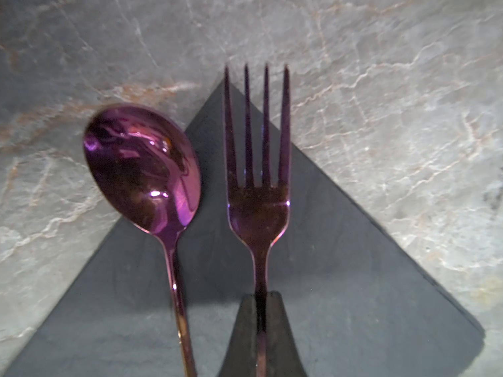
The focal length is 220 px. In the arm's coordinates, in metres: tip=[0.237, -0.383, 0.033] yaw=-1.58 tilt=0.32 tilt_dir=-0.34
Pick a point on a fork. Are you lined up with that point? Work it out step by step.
Fork: pixel (252, 217)
Spot straight below the gripper: (250, 285)
Gap right in the image ~ 0.000 m
Gap up in the image ~ 0.038 m
Image right, in the arm's axes = (cos(yaw), sin(yaw)) = (cos(-1.58), sin(-1.58)) = (-0.009, -1.000)
Image up, in the arm's axes = (-sin(yaw), cos(yaw)) = (1.000, -0.009)
Move = gap right * image right + gap up * image up = 0.000 * (-0.009, -1.000) + 0.038 * (1.000, -0.009) = (0.038, 0.000) m
New position = tip + move = (0.237, -0.383) + (0.038, 0.000) = (0.275, -0.383) m
Length of the move = sqrt(0.038**2 + 0.000**2) = 0.038 m
Lined up (within 0.02 m)? 0.038 >= 0.02, so no
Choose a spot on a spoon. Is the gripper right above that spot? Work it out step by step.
Spoon: pixel (137, 149)
Spot straight below the gripper: (250, 285)
Gap right in the image ~ -0.040 m
Gap up in the image ~ 0.063 m
Image right, in the arm's axes = (cos(yaw), sin(yaw)) = (cos(-1.58), sin(-1.58)) = (-0.009, -1.000)
Image up, in the arm's axes = (-sin(yaw), cos(yaw)) = (1.000, -0.009)
Move = gap right * image right + gap up * image up = -0.040 * (-0.009, -1.000) + 0.063 * (1.000, -0.009) = (0.063, 0.039) m
New position = tip + move = (0.237, -0.383) + (0.063, 0.039) = (0.300, -0.344) m
Length of the move = sqrt(0.063**2 + 0.039**2) = 0.074 m
Lined up (within 0.02 m)? 0.074 >= 0.02, so no
